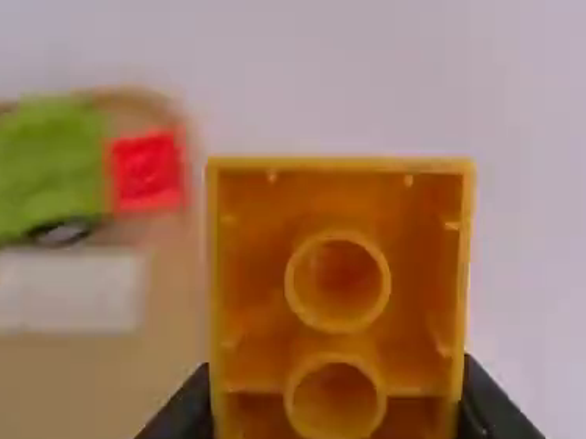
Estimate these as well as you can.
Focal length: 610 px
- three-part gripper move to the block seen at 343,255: right 1 millimeter, up 26 millimeters, back 1 millimeter
